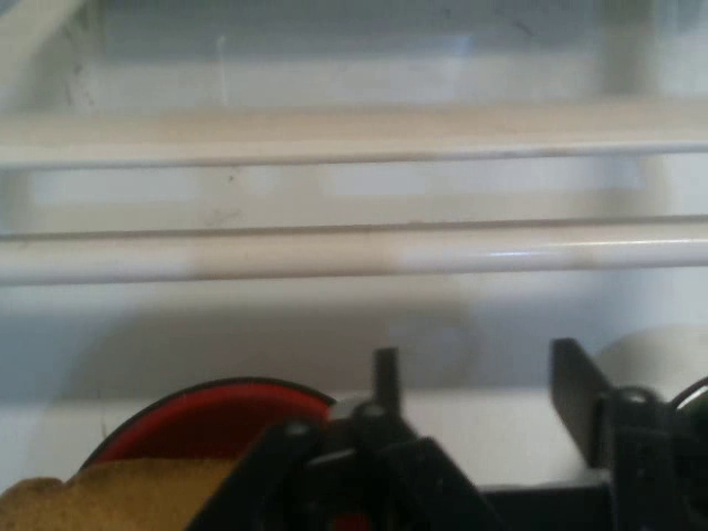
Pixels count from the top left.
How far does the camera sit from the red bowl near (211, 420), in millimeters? Roughly 296 mm
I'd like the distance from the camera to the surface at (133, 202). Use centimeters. Roughly 39.2 cm
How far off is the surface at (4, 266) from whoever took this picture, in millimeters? Roughly 239 mm
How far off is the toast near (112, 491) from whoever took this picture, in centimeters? Roughly 26.5 cm
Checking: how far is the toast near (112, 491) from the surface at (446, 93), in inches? Roughly 11.6 in
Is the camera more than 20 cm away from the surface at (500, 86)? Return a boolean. True
